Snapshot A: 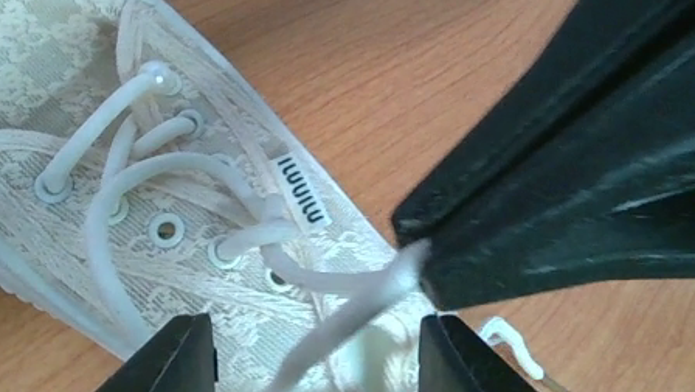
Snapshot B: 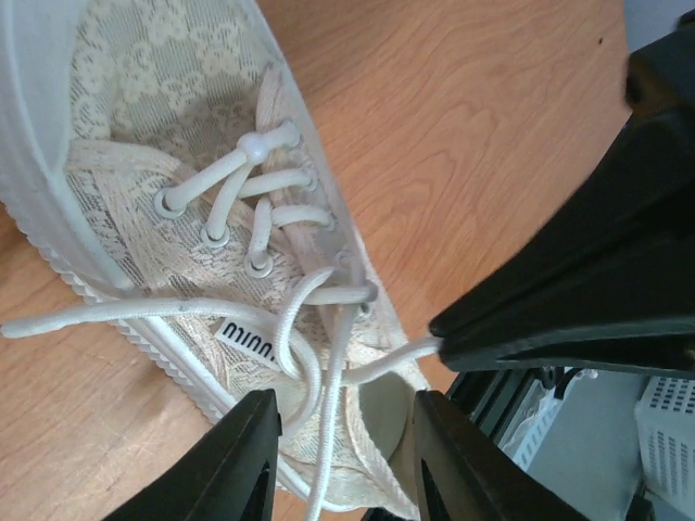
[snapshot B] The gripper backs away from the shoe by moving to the right.
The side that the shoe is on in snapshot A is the left.
